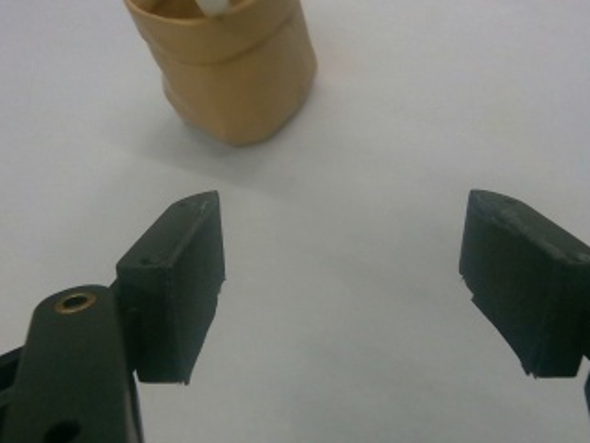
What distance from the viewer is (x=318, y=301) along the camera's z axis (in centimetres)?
17.6

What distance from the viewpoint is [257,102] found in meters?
0.20

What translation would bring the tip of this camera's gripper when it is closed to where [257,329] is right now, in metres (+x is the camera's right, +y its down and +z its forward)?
(-0.030, 0.040, 0.060)

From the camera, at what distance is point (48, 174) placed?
0.747 feet

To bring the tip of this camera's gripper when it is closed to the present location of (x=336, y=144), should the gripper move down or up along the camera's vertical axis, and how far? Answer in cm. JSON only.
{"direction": "up", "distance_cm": 4.9}

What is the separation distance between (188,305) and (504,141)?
0.20 metres

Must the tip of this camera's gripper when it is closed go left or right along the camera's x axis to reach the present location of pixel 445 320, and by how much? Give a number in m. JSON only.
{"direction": "right", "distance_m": 0.049}

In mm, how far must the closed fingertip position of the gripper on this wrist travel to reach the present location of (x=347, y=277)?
72

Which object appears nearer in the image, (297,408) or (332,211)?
(297,408)

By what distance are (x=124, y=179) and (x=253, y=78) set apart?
0.09 meters

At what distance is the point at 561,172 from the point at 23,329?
0.878ft

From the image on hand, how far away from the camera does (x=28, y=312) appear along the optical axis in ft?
0.61

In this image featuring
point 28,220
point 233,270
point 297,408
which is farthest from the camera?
point 28,220

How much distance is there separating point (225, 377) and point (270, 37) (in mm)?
146

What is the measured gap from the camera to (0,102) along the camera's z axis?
0.26m

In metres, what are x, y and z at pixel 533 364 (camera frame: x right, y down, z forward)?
(0.047, 0.028, 0.076)

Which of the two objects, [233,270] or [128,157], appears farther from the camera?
[128,157]

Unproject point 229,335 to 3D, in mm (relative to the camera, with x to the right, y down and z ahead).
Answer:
(-28, 48, 172)

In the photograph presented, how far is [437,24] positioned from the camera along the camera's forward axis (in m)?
0.27

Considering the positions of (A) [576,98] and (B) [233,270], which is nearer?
(B) [233,270]

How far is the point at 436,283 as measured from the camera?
0.575 ft

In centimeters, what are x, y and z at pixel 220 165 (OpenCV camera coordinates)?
(-4.0, -3.1, 22.0)

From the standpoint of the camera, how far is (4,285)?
194 millimetres

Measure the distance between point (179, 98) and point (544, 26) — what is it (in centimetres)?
23.9

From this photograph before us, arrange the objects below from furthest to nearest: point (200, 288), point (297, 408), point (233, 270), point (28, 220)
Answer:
point (28, 220)
point (233, 270)
point (297, 408)
point (200, 288)

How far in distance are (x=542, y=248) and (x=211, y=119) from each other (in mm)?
169

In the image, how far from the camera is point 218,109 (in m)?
0.20
